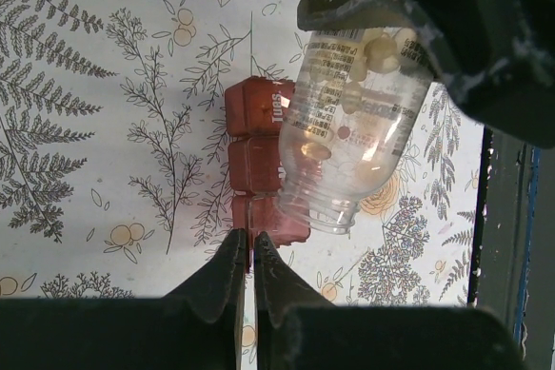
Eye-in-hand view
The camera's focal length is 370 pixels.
Q: What distance lies between the dark-red pill box near (254, 146) and the tips of the gripper?
A) 0.104 meters B) 0.469 meters C) 0.049 meters D) 0.221 meters
A: C
Q: What is the Euclidean distance from the gripper fingertips to the bottle near (357, 122)?
A) 0.061 meters B) 0.032 meters C) 0.224 meters D) 0.117 meters
A: A
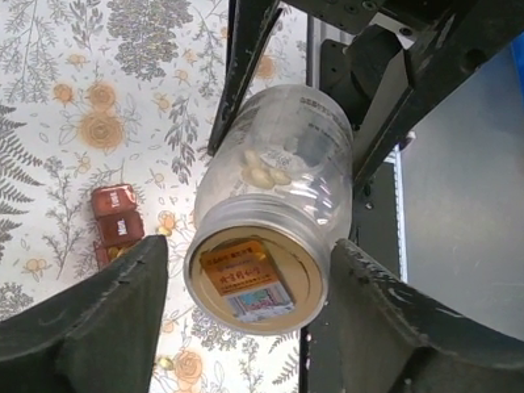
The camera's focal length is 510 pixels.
Q: What distance lies between the orange-labelled cap near (254, 274) and the tips of the gripper?
A) 0.026 meters B) 0.016 meters
A: B
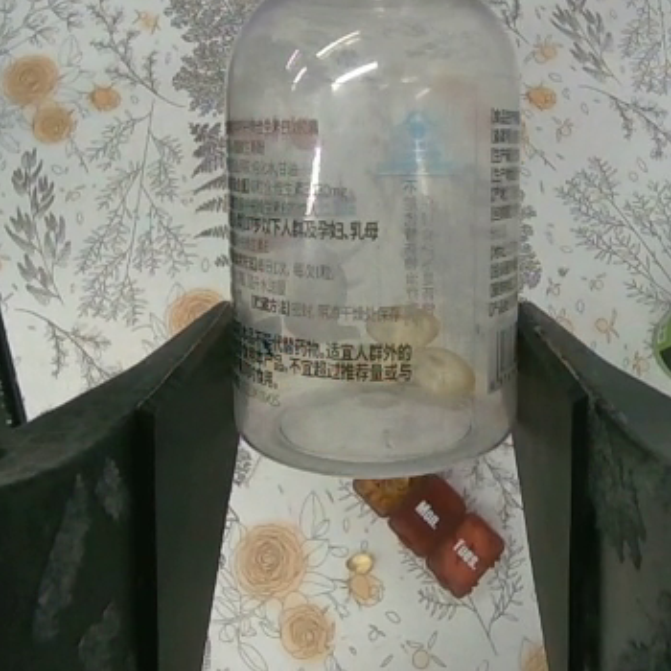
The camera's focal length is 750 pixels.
Q: What distance lies between the dark-red pill box near (430, 516) and the tips of the gripper?
A) 0.795 meters B) 0.486 meters C) 0.182 meters D) 0.297 meters
A: D
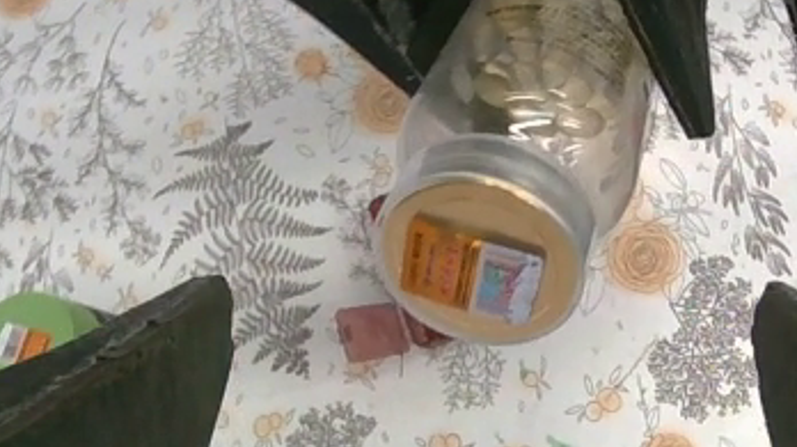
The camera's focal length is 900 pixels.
Q: What distance lies between the pill box near (374, 333) and the tips of the gripper?
A) 0.499 meters B) 0.188 meters C) 0.307 meters
A: C
